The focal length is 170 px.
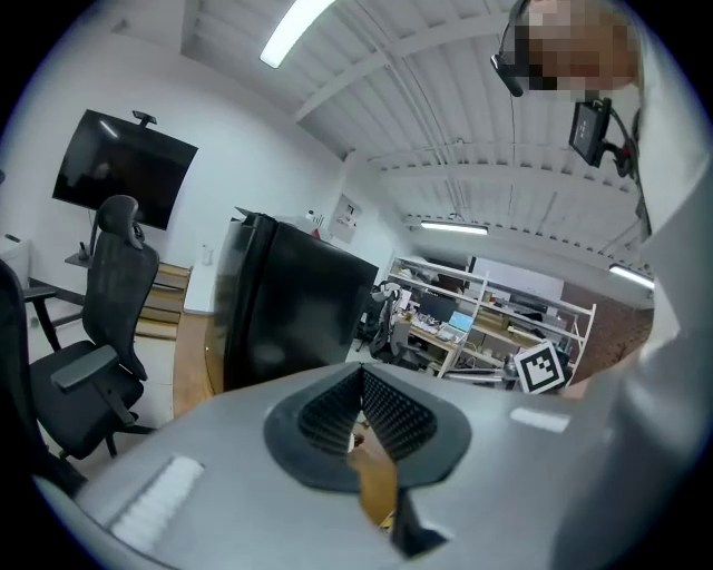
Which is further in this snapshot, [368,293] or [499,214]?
[499,214]

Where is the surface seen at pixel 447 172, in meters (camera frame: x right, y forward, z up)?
(1.125, 1.797, 1.426)

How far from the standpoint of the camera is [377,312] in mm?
2618

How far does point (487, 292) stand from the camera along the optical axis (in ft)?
8.220

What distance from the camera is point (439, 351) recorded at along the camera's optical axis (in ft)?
9.433

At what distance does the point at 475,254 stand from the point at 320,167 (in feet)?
11.350

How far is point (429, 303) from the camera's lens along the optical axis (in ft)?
8.904

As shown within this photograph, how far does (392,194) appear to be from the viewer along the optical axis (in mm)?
3086

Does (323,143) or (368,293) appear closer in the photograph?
(368,293)

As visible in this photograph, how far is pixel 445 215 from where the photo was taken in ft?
10.266

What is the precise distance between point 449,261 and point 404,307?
2.991 m

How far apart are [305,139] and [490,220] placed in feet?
10.729

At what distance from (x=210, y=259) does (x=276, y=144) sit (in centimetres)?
146.3

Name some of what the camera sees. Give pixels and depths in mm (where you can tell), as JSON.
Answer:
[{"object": "black cabinet", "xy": [293, 313], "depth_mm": 341}, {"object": "office chair", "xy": [103, 333]}]

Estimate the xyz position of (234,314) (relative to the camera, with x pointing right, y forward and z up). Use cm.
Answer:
(-22.4, 25.9, -5.7)

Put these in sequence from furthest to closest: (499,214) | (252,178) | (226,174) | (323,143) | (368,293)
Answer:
(499,214)
(323,143)
(252,178)
(226,174)
(368,293)

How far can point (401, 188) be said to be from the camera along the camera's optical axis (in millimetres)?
2773

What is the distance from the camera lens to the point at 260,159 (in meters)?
1.419
